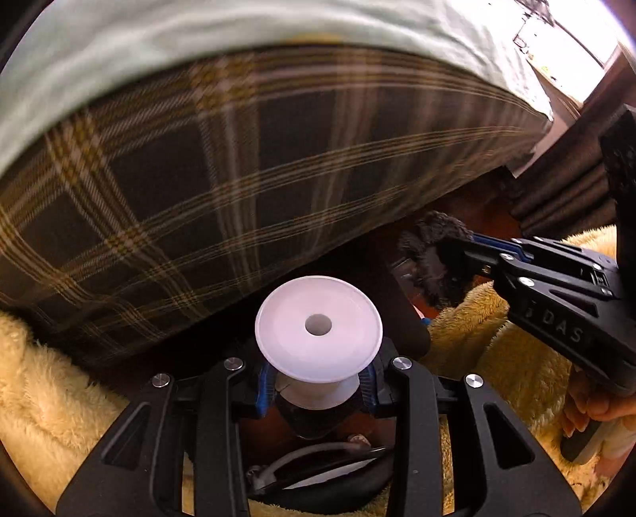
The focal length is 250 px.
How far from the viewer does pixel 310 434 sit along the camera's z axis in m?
0.181

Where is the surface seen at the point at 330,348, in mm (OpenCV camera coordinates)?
(4, 30, 76)

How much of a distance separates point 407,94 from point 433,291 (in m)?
0.111

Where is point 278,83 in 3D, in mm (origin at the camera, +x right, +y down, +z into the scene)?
(-9, -41, 47)

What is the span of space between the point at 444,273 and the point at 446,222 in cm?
3.1

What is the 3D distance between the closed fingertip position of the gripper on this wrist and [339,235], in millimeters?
51

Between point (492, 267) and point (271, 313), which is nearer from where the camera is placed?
point (271, 313)

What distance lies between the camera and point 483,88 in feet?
0.275

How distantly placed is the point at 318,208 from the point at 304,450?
363mm

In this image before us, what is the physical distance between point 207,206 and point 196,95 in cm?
3.6

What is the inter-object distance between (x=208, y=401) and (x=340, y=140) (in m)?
0.089

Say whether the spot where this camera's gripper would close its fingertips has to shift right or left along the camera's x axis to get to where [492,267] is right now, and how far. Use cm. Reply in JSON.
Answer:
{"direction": "right", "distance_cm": 9.2}

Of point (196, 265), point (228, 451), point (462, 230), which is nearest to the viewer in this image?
point (228, 451)

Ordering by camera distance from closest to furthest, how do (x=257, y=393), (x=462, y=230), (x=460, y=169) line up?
(x=257, y=393)
(x=462, y=230)
(x=460, y=169)

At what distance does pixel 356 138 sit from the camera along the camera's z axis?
77mm

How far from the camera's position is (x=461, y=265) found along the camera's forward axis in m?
0.121

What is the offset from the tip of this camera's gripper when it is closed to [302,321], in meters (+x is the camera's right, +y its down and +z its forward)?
(-0.005, -0.012, -0.048)

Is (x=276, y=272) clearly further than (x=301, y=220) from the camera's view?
Yes

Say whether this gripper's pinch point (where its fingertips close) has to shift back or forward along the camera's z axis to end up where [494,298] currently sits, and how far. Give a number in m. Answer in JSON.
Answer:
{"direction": "forward", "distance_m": 0.095}

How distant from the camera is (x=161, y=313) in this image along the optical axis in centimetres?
10.6

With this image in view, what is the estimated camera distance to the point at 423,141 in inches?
3.85

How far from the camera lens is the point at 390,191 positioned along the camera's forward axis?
0.125 metres

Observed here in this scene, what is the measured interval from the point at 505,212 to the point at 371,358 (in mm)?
1192

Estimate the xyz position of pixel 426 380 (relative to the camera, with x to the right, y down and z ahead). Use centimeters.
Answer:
(3.3, 3.8, 6.3)

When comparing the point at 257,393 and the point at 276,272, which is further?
the point at 276,272

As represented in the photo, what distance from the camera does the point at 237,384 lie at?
0.069 m

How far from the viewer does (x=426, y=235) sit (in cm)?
13.8
